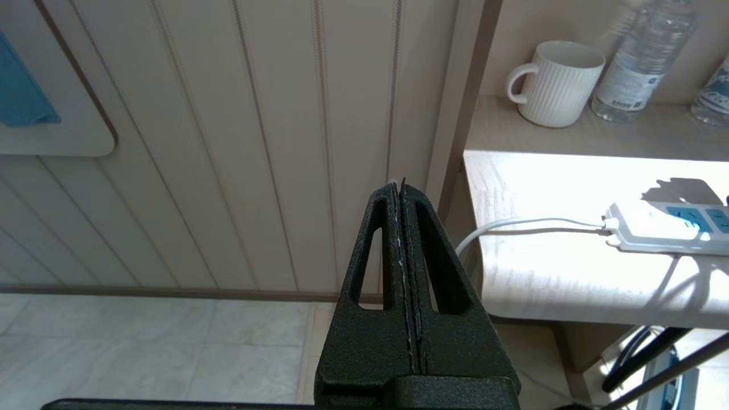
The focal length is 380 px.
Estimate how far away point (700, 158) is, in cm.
55.8
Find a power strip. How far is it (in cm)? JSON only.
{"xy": [651, 226], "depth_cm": 42.2}
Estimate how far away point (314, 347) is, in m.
1.16
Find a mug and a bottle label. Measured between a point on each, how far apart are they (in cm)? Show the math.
Mug: pixel (560, 104), depth ≈ 56.8 cm
Bottle label: pixel (629, 87), depth ≈ 57.3 cm
Gap in the image plane ≈ 10.8 cm
Depth gap = 57.3 - 56.8 = 0.5 cm
Straight-line distance = √(gap in the image plane² + depth gap²) = √(10.8² + 0.5²) = 10.8 cm
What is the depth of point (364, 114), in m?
0.75
